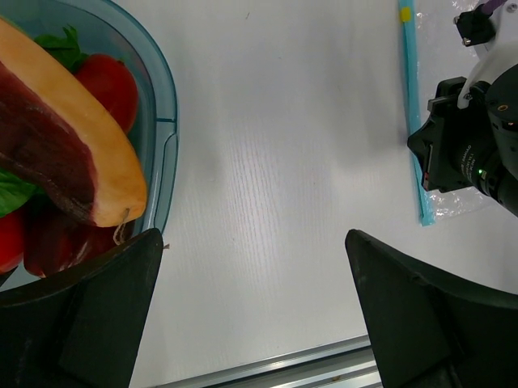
In a sideways sweep starting at the far right edge of the camera view, does the gripper line up with the green leaf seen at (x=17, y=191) after or before its current spot?
=> after
If the green leaf must end up exactly halfway across the photo, which way does it travel, left or right?
=> right
